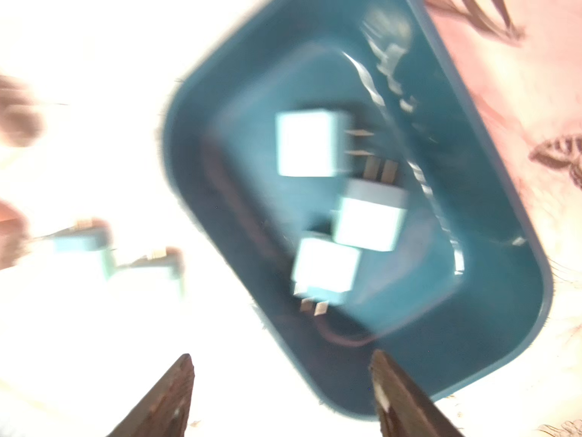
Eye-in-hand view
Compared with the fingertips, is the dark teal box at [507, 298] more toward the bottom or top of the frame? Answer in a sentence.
The dark teal box at [507, 298] is nearer the top of the frame than the fingertips.
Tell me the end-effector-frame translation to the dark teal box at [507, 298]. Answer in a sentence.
In the gripper's frame, the offset from the fingertips to the dark teal box at [507, 298] is 6.2 in right, 1.5 in down and 3.1 in forward.
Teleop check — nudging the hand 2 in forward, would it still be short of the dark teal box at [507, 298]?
Yes
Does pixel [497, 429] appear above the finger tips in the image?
No.
